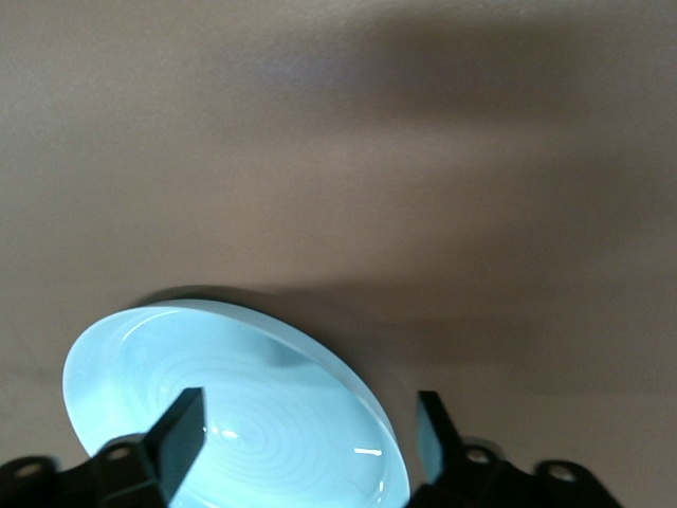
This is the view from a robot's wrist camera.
[request] How far ahead of your fingertips is the pale blue plate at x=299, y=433, counting only the way the gripper faces? (Unit: mm) Leave out the unit.
[reply] 43
[request] From the wrist camera view, is the pale blue plate on the gripper's left side? Yes or no?
[reply] yes
[request] Find how much the pale blue plate is above or below the end effector axis, per the wrist camera. (Unit: mm) Leave out the unit. Count down as positive.
[reply] 37
